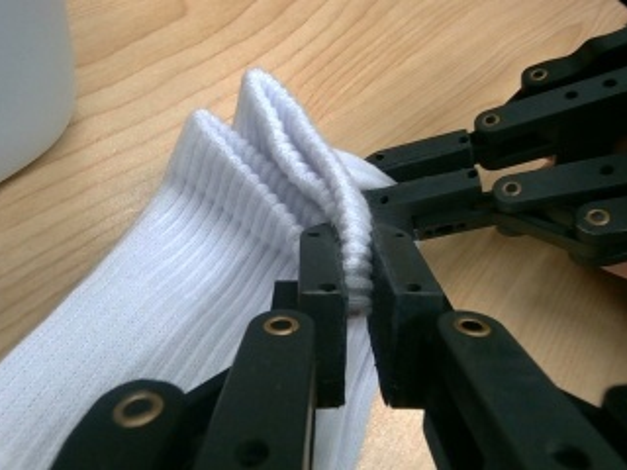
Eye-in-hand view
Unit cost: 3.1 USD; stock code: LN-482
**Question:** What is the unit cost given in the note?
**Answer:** 3.1 USD

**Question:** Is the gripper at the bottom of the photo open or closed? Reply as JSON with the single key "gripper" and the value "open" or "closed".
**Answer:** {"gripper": "closed"}

**Question:** Estimate the camera's range to point x=437, y=384. Give it in centimeters.
**Answer:** 7.6

**Question:** In this picture, how far from the camera is point x=314, y=253 (centimeters)?
**Answer:** 9.8

**Question:** What's the distance to the white ribbed cotton sock at x=189, y=294 from the camera position (centimeters)?
**Answer:** 17.0

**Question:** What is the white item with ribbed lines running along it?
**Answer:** A white ribbed sock

**Question:** Between point x=398, y=249 and point x=455, y=181, how much farther out is the latter (centimeters)?
**Answer:** 7.6

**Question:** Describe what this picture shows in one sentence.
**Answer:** Two black jointed grippers hold the edge of a white ribbed sock above a light wooden surface, with part of a pale rounded object at the top left.

